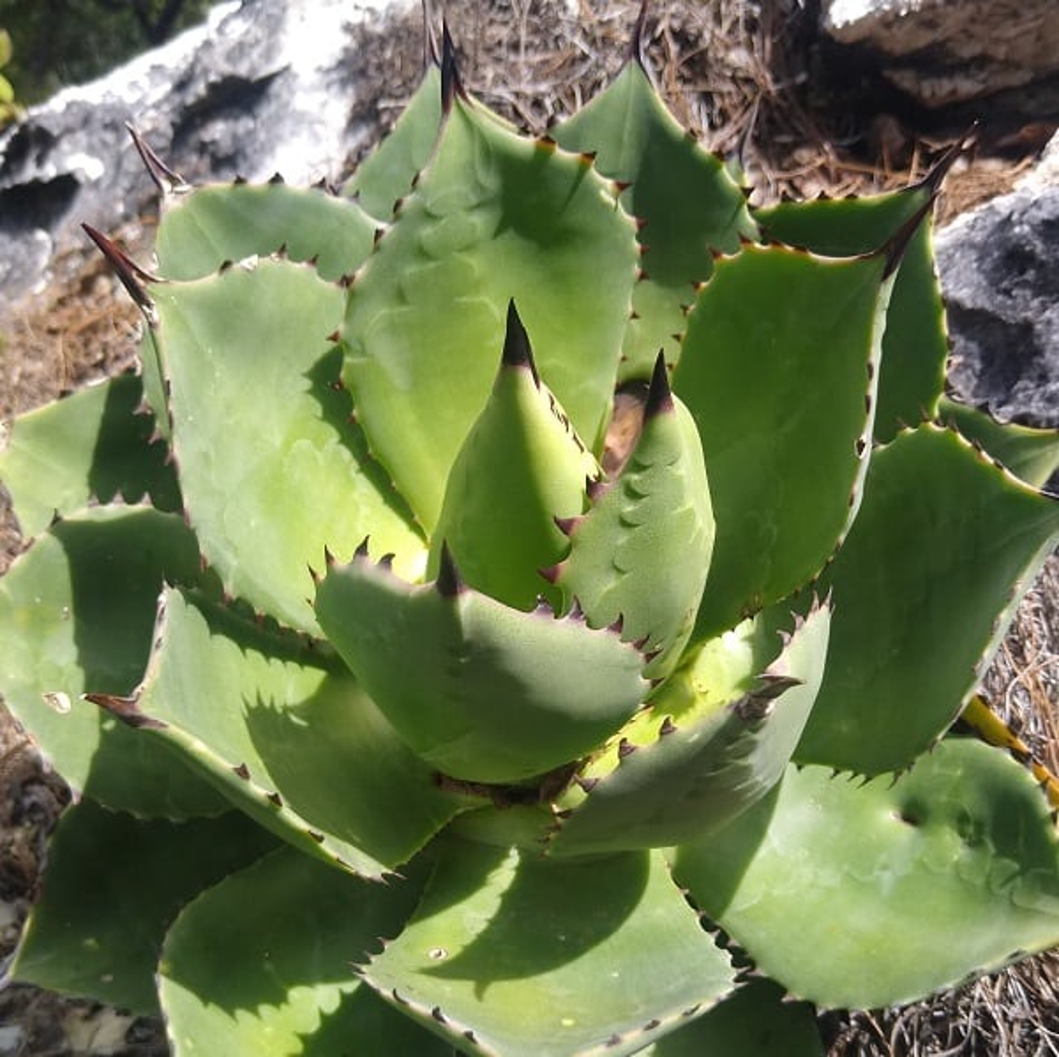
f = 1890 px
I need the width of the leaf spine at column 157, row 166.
approximately 0.6 centimeters
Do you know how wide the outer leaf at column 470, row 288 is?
approximately 8.6 centimeters
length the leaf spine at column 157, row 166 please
approximately 3.0 centimeters
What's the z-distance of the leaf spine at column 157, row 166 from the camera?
approximately 63.8 centimeters
